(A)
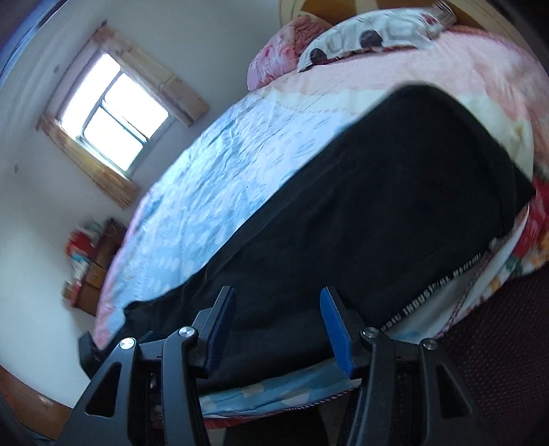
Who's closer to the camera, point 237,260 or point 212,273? point 237,260
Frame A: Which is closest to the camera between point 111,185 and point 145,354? point 145,354
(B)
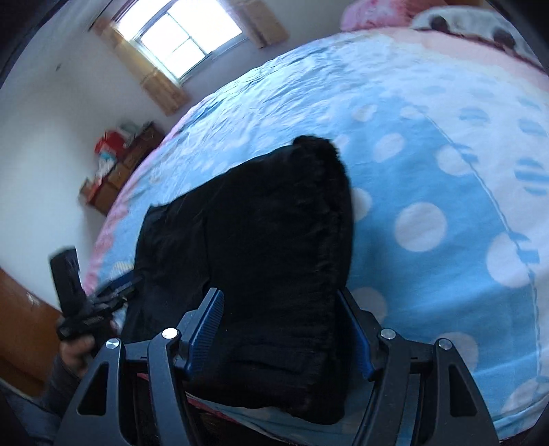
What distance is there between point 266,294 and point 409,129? ~16.8cm
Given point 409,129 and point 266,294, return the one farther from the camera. point 409,129
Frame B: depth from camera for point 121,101 ~173.0cm
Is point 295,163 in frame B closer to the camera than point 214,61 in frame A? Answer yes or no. yes
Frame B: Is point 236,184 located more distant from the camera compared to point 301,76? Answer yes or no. no
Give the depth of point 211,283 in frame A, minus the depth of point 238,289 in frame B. 10.7cm
